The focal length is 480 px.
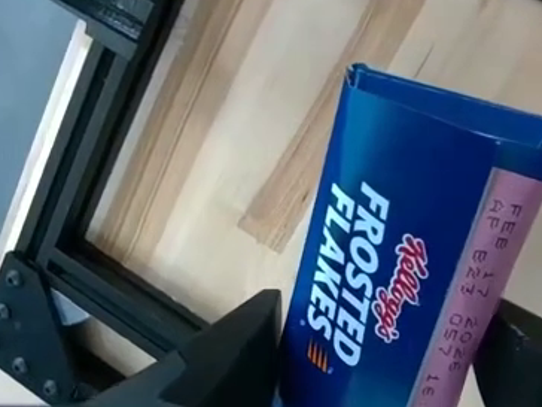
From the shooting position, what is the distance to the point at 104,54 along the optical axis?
22.5 centimetres

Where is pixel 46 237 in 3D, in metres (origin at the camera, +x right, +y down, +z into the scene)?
(-0.104, 0.017, 0.242)

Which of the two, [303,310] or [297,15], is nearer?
[303,310]

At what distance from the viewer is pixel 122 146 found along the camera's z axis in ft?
0.812

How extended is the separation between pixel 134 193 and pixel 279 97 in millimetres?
88

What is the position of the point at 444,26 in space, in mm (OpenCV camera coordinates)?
(69, -70, 187)

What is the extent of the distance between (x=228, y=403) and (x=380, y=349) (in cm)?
2.8

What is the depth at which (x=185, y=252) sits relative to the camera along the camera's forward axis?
243 mm

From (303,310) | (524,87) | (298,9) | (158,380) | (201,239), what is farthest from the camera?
(201,239)

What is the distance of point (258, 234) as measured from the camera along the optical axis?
8.96 inches

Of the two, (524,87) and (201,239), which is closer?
(524,87)

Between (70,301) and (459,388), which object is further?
(70,301)

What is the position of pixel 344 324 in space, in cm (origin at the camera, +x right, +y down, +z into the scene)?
(1.3, 2.1, 8.3)

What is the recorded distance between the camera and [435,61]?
0.623ft

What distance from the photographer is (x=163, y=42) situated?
231 mm

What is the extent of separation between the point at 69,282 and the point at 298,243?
113 mm

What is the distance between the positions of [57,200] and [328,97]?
0.445 feet

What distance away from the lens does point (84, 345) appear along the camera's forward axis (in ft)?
0.843

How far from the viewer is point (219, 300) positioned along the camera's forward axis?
239 mm

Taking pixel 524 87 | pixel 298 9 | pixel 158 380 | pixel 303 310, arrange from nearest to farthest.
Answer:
pixel 158 380
pixel 303 310
pixel 524 87
pixel 298 9

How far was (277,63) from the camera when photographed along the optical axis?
0.214 m
